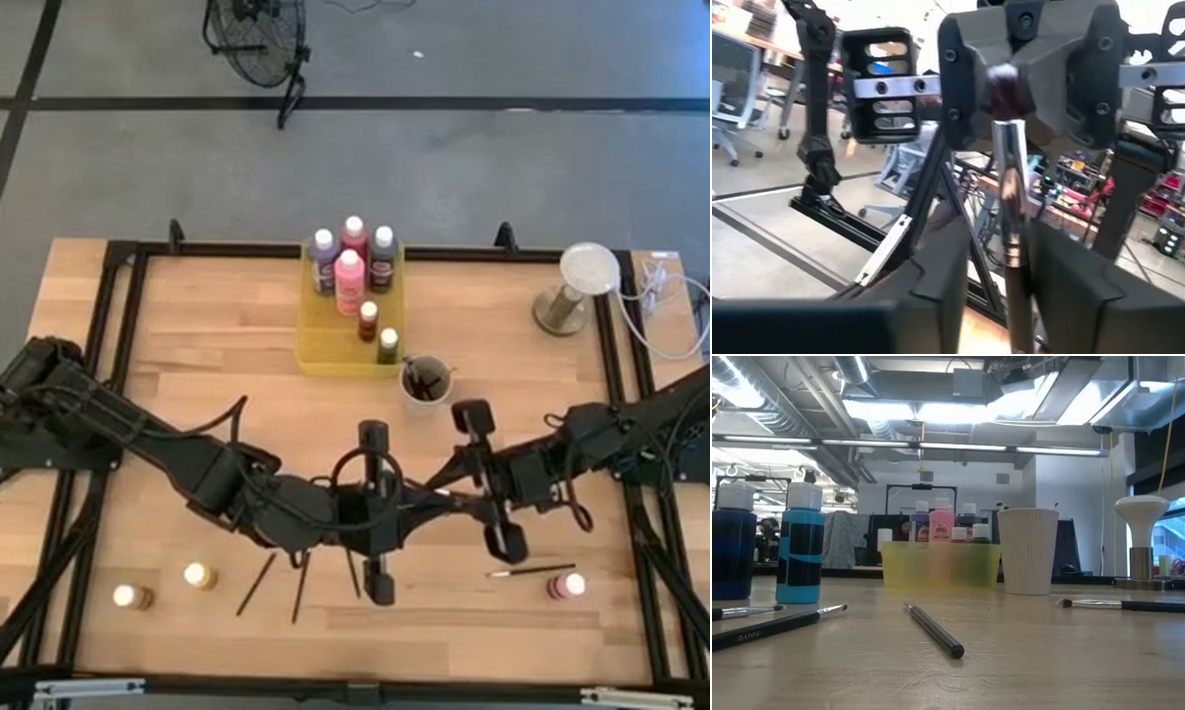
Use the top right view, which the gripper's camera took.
estimated 3D distance, the thin brush located at [1009, 216] to the point at [1069, 203]: 207 centimetres
camera range to the thin brush located at [1009, 216]: 9 centimetres
extra depth of the point at [1069, 203] over the point at [924, 234]: 132 centimetres
point-to-point distance the point at [714, 79]–the point at [1182, 281]: 553 centimetres
d_depth(the point at [1182, 281], the point at [714, 79]): 136 centimetres
the point at [1151, 265] distance to camera: 430 centimetres
the point at [972, 90] / the point at [924, 234] distance: 58 centimetres
